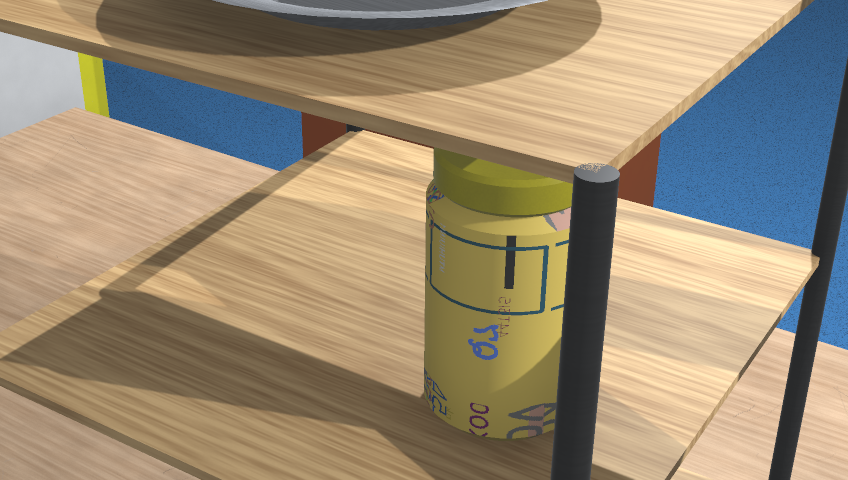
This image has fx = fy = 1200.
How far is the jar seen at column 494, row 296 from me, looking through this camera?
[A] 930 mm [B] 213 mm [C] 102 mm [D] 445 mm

D

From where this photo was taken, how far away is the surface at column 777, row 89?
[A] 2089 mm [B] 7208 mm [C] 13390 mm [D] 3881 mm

D

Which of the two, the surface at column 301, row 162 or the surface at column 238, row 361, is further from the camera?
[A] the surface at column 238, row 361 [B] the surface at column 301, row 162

B

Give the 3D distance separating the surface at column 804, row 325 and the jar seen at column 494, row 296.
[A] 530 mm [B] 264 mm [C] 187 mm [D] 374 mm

B

